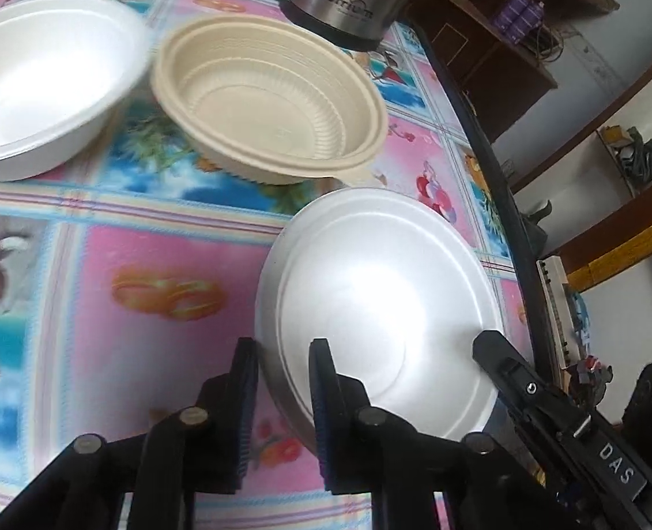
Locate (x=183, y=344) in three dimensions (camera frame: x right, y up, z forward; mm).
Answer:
(-62, -36, 145)

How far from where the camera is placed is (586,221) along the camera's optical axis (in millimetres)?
984

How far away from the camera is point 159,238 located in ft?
0.52

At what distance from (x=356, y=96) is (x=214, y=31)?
10.4 cm

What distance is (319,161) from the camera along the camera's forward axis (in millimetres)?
161

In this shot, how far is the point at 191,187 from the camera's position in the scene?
0.18 metres

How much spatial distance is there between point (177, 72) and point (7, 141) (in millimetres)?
111

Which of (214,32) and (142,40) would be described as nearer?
(142,40)

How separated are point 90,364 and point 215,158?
0.12 meters

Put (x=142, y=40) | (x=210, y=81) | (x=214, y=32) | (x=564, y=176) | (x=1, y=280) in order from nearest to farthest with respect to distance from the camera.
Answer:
(x=1, y=280), (x=142, y=40), (x=214, y=32), (x=210, y=81), (x=564, y=176)

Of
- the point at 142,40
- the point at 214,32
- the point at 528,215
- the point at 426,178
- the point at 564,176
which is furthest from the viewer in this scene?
the point at 528,215

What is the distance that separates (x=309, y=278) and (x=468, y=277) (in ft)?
0.28

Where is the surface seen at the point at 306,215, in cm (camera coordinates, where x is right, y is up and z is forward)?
(-0.8, 1.9, 14.1)

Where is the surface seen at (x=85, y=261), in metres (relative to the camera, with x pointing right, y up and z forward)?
(-0.109, 0.001, 0.136)

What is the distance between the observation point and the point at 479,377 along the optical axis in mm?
163

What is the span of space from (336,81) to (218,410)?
0.735 feet

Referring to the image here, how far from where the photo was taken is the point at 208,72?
0.670 feet

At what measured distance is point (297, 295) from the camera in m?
0.15

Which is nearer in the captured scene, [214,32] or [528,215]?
[214,32]

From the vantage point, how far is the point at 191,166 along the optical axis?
0.18 metres

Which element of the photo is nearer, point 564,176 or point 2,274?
point 2,274

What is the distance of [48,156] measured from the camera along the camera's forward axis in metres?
0.12

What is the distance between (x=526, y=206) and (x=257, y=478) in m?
1.35
